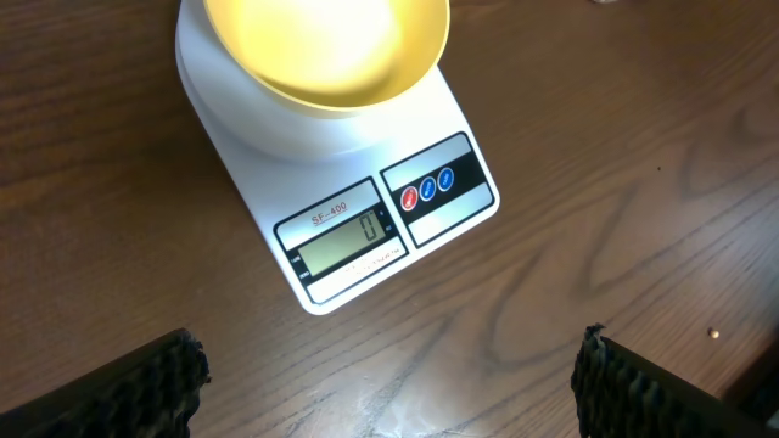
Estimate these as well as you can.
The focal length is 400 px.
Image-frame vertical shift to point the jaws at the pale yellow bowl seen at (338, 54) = Up
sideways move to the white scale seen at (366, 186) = Left 1.6cm
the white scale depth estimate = 24.4cm
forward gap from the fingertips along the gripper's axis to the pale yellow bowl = 17.4cm
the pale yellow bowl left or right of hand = Left
